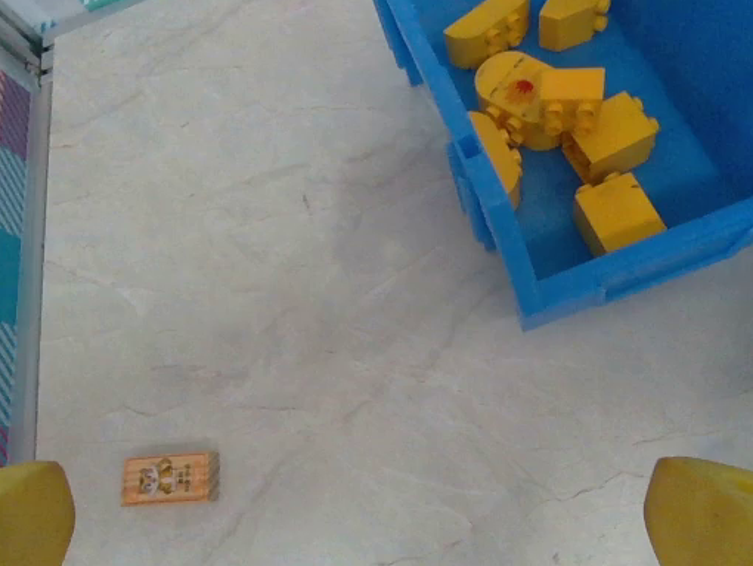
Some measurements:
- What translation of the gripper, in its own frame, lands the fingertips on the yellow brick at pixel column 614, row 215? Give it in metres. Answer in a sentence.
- Move the gripper 0.139 metres to the right, 0.034 metres down and 0.219 metres forward.
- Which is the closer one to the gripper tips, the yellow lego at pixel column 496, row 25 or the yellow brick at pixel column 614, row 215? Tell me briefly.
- closer: the yellow brick
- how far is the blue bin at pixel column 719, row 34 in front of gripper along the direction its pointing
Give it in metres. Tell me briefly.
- Estimated 0.234 metres.
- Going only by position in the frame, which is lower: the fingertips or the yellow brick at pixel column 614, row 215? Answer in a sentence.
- The fingertips are lower in the frame.
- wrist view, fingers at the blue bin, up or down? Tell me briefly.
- In the picture, up.
